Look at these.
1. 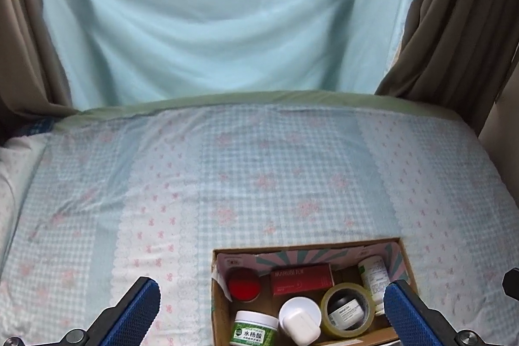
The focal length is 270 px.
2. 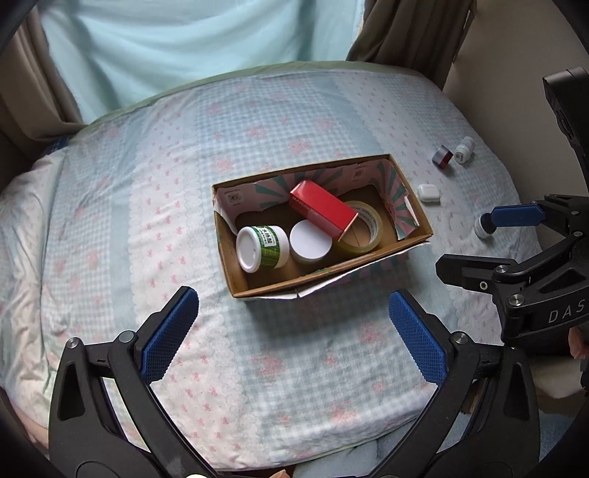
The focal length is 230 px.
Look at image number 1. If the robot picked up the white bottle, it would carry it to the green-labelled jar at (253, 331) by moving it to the left in the frame.
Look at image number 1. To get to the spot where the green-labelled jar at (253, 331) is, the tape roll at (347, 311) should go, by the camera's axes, 14.9 centimeters to the left, 1.1 centimeters down and 4.0 centimeters back.
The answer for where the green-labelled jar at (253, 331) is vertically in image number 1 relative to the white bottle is down.
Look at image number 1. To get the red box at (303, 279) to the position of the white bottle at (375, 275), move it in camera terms 13.0 centimeters to the right, 0.2 centimeters up and 0.0 centimeters back.
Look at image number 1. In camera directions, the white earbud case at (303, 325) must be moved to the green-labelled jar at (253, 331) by 7.4 centimeters to the left, 0.2 centimeters down and 1.7 centimeters back.
